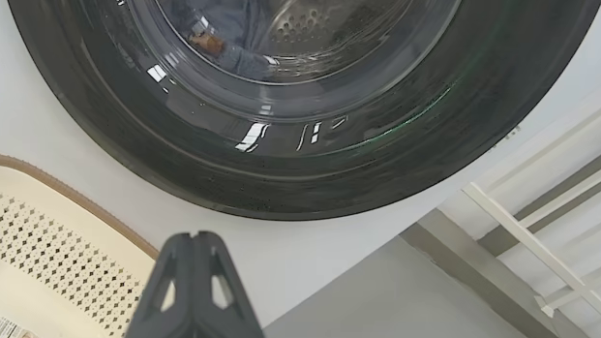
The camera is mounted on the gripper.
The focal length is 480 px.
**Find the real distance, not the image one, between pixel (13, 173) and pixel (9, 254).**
Approx. 112 millimetres.

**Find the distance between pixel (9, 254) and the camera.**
Approx. 501 millimetres.

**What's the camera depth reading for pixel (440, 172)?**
Approx. 454 millimetres.

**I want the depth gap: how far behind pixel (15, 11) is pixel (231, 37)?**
Approx. 91 millimetres.

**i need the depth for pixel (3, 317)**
Approx. 468 millimetres.

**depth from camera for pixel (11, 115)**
Approx. 457 millimetres.

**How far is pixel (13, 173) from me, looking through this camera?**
Approx. 454 millimetres.

